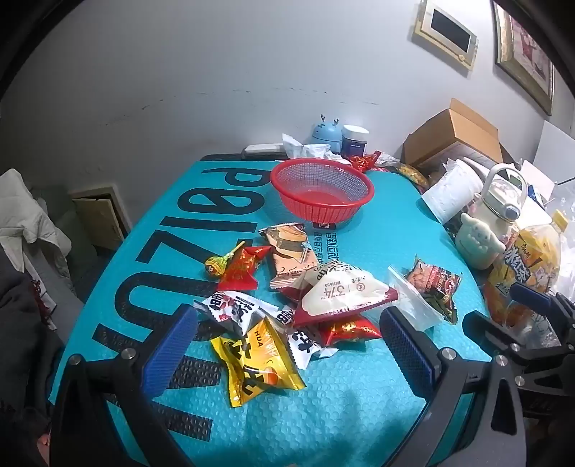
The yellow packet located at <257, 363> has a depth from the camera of 6.5 in.
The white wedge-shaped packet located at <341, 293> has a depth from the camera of 7.5 in.
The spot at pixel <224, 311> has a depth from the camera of 8.3 in.
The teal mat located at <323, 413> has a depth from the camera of 6.1 in.
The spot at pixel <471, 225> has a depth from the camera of 10.5 in.
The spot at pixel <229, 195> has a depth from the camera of 16.3 in.
